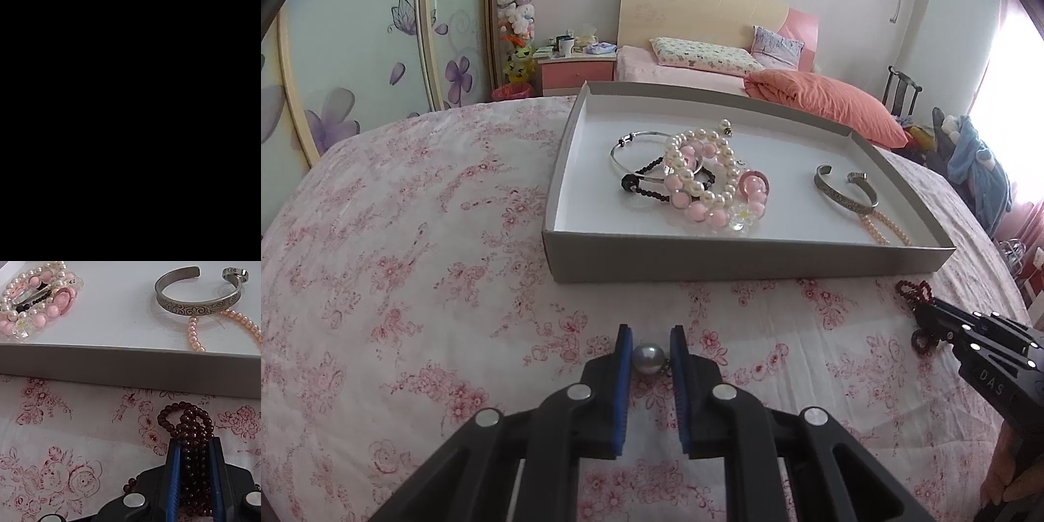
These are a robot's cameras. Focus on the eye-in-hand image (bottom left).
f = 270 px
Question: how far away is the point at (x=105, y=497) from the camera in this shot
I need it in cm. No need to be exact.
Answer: 12cm

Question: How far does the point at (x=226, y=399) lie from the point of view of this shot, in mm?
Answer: 142mm

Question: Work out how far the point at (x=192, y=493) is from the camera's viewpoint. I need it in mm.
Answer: 109mm

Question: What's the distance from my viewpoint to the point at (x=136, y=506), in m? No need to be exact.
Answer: 0.08m

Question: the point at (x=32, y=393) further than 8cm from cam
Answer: yes

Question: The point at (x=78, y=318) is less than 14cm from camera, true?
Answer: no

